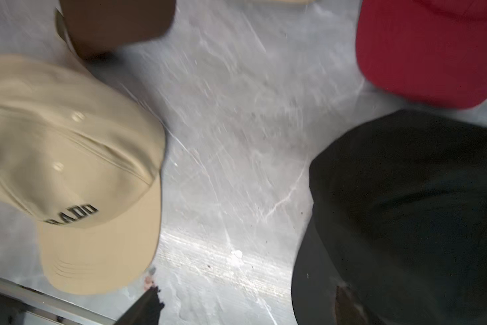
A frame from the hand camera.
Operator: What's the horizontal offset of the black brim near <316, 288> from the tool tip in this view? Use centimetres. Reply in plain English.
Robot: The off-center distance of the black brim near <316, 288> from the gripper centerline is 7.3 centimetres right.
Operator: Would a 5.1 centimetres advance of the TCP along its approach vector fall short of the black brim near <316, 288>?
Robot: Yes
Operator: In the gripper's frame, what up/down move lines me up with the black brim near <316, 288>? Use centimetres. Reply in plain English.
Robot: The TCP, moving up or down in the gripper's frame to center on the black brim near <316, 288>, needs to go 12.7 centimetres down.
